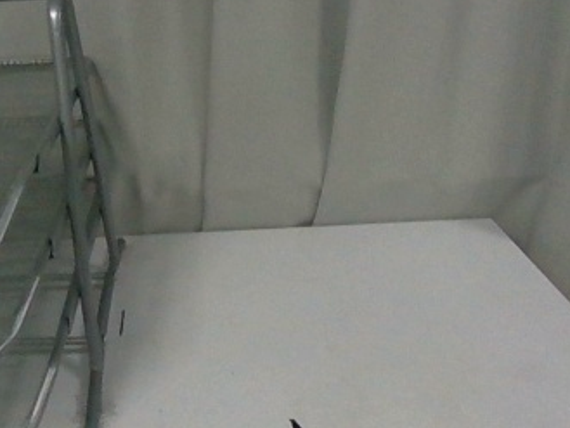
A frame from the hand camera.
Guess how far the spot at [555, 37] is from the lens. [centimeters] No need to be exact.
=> 67cm.
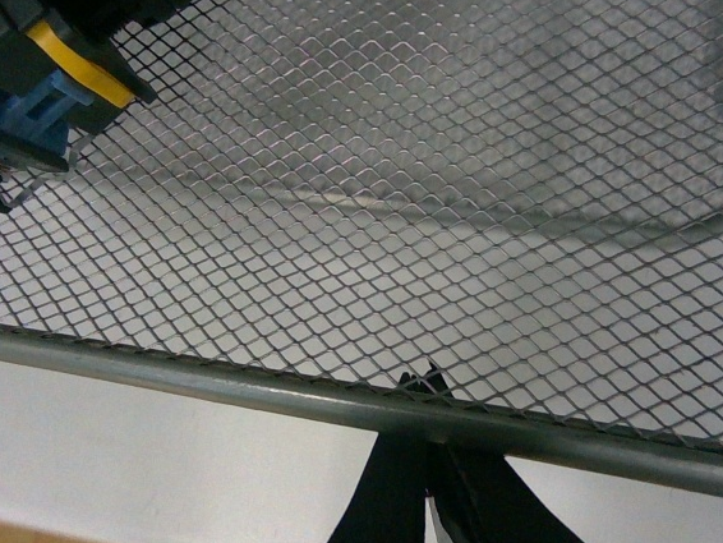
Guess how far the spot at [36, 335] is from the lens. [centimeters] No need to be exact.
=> 9cm.
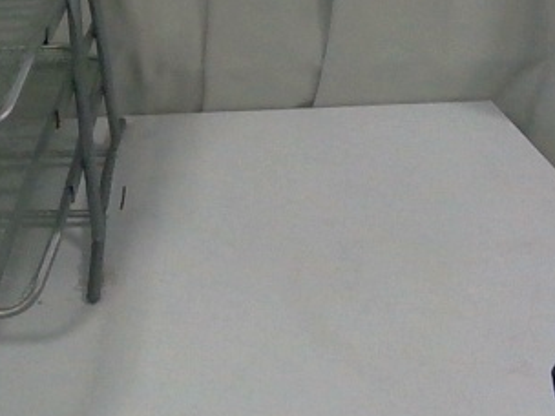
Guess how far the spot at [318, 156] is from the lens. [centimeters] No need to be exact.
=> 68cm.
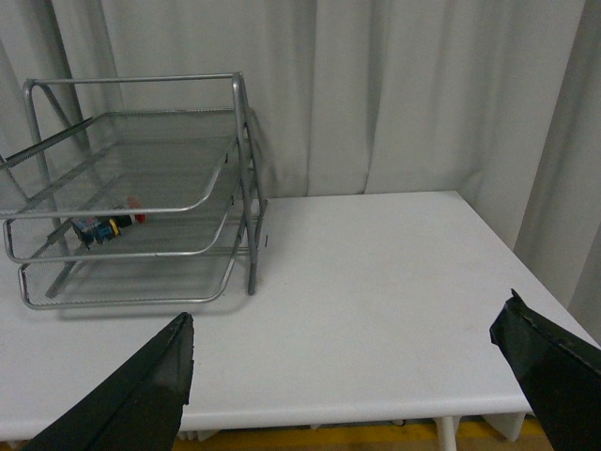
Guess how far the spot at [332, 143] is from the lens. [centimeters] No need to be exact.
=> 69cm.
